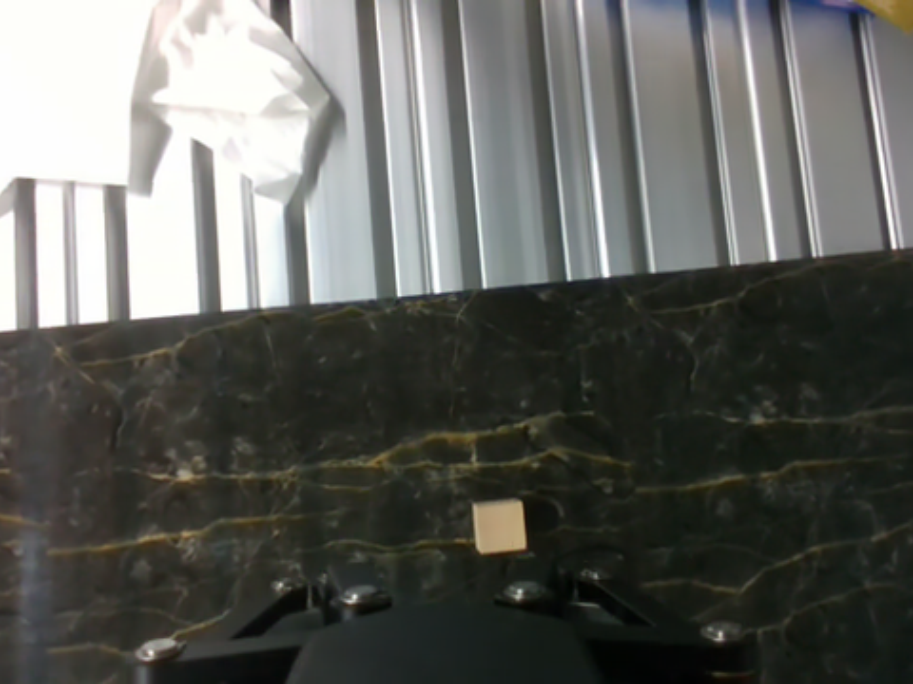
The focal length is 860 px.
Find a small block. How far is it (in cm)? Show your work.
Location: (501, 538)
Endpoints: (497, 502), (501, 553)
Apparent span = sqrt((501 - 497)^2 + (553 - 502)^2) = 51 px
Actual span: about 2.1 cm
Distance = focal length * actual span / apparent span = 860 * 2.1 / 51 = 35.4 cm
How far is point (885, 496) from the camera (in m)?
0.390
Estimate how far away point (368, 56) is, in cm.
40.6
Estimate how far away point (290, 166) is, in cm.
39.0
